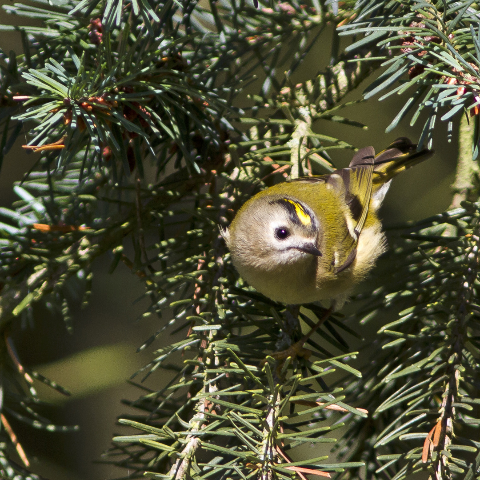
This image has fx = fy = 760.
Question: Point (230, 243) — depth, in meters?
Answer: Depth: 0.202 m.

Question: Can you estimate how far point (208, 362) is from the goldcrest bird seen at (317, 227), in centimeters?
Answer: About 7.9 cm apart.

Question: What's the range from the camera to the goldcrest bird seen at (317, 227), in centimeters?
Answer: The goldcrest bird seen at (317, 227) sits about 24.3 cm away.

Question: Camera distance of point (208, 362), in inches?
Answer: The depth is 7.0 in.

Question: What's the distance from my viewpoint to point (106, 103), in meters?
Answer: Around 0.169 m.

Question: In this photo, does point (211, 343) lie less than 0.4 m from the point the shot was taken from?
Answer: Yes

